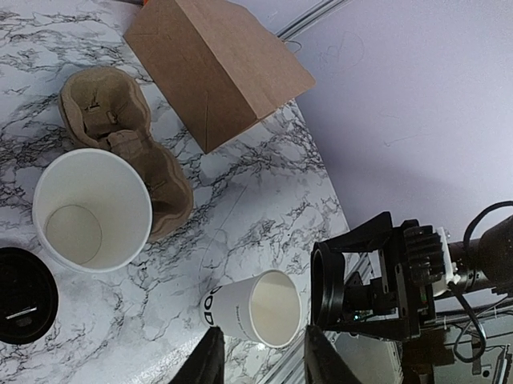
Is the brown paper bag near (223, 72) left or right of the robot hand?
left
By how much should the gripper move forward to bring its tips level with the brown paper bag near (223, 72)?
311 mm
Does the cup near (273, 310) lie closer than 500 mm to the tips of the claw?
yes
